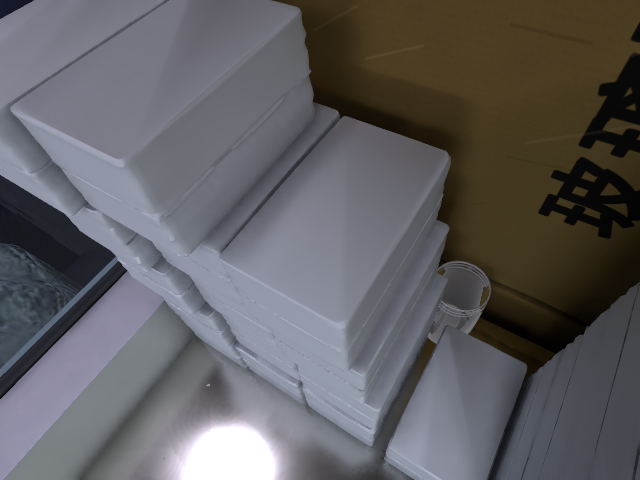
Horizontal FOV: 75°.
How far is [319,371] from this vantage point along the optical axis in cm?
37.0

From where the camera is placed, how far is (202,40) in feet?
0.838

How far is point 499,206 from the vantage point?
1.419 ft

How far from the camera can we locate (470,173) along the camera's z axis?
0.421 m

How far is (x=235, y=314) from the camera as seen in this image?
40.3 cm

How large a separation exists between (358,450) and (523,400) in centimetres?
20.4

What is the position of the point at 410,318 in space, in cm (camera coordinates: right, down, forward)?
(8.8, 7.6, 40.3)

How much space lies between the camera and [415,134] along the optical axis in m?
0.424

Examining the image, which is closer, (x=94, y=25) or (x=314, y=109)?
(x=94, y=25)

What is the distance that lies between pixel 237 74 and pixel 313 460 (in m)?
0.458

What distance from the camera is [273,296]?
26.3cm

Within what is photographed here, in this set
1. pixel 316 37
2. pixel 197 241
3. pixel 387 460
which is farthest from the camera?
pixel 387 460

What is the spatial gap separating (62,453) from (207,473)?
0.167m

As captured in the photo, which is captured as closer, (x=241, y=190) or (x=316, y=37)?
(x=241, y=190)

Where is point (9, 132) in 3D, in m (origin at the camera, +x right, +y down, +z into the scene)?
(-0.179, -0.062, 0.240)

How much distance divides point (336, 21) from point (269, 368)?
37.6 centimetres

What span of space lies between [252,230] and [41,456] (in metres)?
0.392

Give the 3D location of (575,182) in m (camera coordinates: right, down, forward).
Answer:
(0.223, -0.050, 0.364)

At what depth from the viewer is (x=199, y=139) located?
0.235 m

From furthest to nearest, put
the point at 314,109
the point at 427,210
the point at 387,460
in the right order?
the point at 387,460
the point at 314,109
the point at 427,210

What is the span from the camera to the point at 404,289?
0.343 metres

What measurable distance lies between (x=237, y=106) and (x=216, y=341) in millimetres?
364
